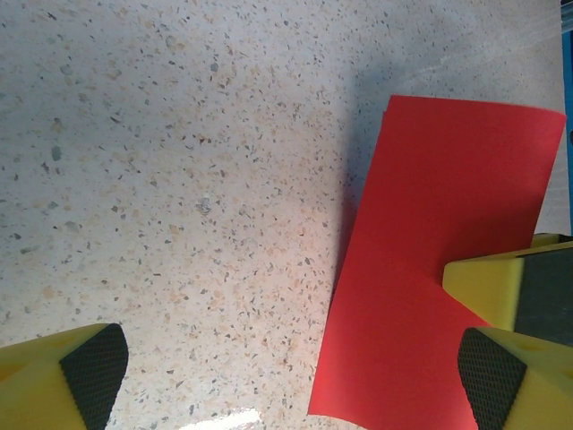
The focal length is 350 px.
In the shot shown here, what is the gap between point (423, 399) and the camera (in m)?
0.193

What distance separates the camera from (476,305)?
0.163 m

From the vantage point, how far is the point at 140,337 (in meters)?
0.148

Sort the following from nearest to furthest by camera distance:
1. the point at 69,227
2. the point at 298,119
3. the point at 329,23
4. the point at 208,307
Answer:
the point at 69,227, the point at 208,307, the point at 298,119, the point at 329,23

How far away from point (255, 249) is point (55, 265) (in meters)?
0.090

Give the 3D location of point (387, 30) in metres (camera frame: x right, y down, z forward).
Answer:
(0.080, -0.146, 0.273)

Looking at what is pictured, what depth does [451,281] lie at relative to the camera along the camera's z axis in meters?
0.179

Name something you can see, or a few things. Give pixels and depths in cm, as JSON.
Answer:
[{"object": "red sheet", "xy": [430, 269], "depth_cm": 19.4}]

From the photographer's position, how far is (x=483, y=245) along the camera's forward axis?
18.6 centimetres

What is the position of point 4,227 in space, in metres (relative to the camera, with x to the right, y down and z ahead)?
(-0.100, 0.005, 0.122)

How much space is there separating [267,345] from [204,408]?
0.043 metres

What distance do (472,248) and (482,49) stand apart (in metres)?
0.307

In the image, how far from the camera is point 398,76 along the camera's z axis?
0.280m

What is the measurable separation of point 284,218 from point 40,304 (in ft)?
0.390

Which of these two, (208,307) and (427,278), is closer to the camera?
(208,307)

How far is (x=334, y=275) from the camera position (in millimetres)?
222

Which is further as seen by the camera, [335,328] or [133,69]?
[335,328]

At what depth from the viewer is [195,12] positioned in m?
0.172
